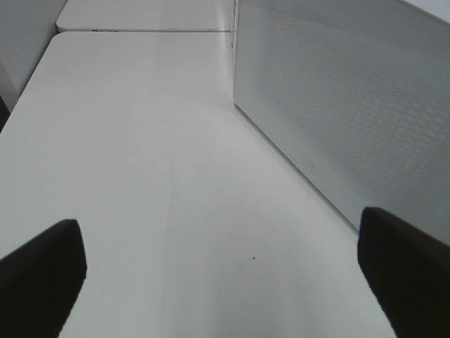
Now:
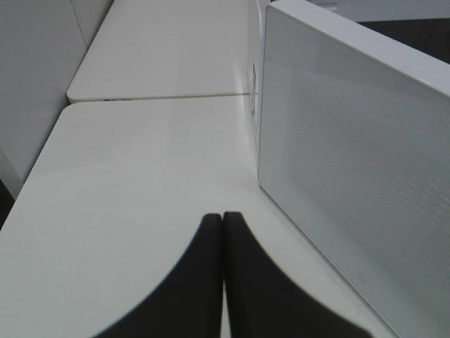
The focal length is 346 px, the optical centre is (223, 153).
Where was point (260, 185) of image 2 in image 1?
[235, 103]
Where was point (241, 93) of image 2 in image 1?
[223, 30]
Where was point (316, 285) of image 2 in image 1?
[276, 178]
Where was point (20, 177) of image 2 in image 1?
[16, 91]
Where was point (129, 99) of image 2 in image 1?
[116, 31]
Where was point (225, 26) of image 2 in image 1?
out of view
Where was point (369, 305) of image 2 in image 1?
[317, 192]
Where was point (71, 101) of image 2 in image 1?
[60, 30]
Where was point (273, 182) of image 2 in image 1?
[246, 97]
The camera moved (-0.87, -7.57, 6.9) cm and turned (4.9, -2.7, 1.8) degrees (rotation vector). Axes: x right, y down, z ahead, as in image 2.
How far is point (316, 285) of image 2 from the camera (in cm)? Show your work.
Same point in image 1: (276, 178)
Lens distortion: small
Corrected for the turn = (276, 178) rotated by (-4.9, 2.7, -1.8) degrees = (295, 206)
Parallax in y = 206 - 285 = -79 px
Pixels from centre = 206 - 153 = 53 px
Depth = (focal length * move down - pixels from centre * move ahead) / parallax = (346 * (-7.57) - 53 * 6.9) / (-79) = (-2619.22 - 365.7) / (-79) = -2984.92 / (-79) = 37.8 cm
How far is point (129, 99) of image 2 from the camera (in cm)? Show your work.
Same point in image 1: (116, 31)
Lens distortion: small
Corrected for the turn = (116, 31) rotated by (-4.9, 2.7, -1.8) degrees = (133, 68)
Parallax in y = 68 - 99 = -31 px
Pixels from centre = 68 - 153 = -85 px
Depth = (focal length * move down - pixels from centre * move ahead) / parallax = (346 * (-7.57) - (-85) * 6.9) / (-31) = (-2619.22 - (-586.5)) / (-31) = -2032.72 / (-31) = 65.6 cm
